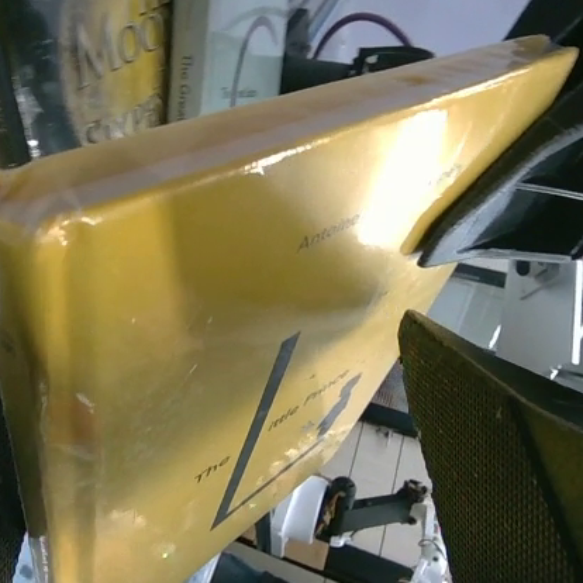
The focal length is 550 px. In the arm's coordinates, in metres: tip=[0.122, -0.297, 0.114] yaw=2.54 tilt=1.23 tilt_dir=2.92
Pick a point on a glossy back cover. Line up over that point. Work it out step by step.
Glossy back cover: pixel (207, 286)
Spot straight below the gripper: (229, 315)
Gap right in the picture: about -0.047 m
Gap up in the picture: about 0.043 m
Picture right, in the arm's axes = (cos(yaw), sin(yaw)) = (cos(2.54), sin(2.54)) = (-0.824, 0.566)
Picture up, in the arm's axes = (-sin(yaw), cos(yaw)) = (-0.566, -0.824)
Move = gap right * picture right + gap up * picture up = -0.047 * (-0.824, 0.566) + 0.043 * (-0.566, -0.824) = (0.014, -0.062) m
Goal = tip + move = (0.122, -0.297) + (0.014, -0.062) = (0.136, -0.359) m
Distance to move = sqrt(0.014^2 + (-0.062)^2) = 0.064 m
Lined up to begin with (within 0.02 m)? 0.064 >= 0.02, so no
